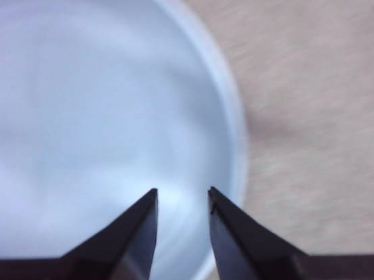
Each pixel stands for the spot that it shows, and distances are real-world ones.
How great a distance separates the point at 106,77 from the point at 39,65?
38 millimetres

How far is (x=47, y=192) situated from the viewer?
6.84 inches

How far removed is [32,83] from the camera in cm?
16.6

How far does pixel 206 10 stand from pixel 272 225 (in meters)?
0.120

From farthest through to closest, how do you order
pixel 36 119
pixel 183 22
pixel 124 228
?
pixel 36 119 → pixel 183 22 → pixel 124 228

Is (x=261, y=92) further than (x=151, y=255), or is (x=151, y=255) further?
(x=261, y=92)

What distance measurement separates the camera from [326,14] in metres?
0.152

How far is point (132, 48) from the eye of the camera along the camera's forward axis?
15.5 cm

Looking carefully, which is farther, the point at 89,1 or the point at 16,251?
the point at 16,251

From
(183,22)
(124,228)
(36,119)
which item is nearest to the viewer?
(124,228)

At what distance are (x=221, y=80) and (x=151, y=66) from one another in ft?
0.117

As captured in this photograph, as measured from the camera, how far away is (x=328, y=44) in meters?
0.154

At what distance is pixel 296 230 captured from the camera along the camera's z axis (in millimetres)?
169

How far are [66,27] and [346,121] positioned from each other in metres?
0.152

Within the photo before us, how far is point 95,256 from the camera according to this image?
0.260ft

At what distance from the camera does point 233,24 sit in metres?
0.157

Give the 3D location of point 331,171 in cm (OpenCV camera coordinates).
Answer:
(7.5, 1.6, 16.3)

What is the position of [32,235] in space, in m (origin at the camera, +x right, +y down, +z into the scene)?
(-0.089, 0.055, 0.178)

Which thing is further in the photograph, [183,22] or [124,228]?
[183,22]

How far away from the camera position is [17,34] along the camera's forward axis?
16.2cm

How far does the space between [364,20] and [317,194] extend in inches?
3.58

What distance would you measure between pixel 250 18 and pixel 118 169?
0.104 meters

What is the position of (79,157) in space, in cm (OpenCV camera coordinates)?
(-5.9, 1.0, 16.8)
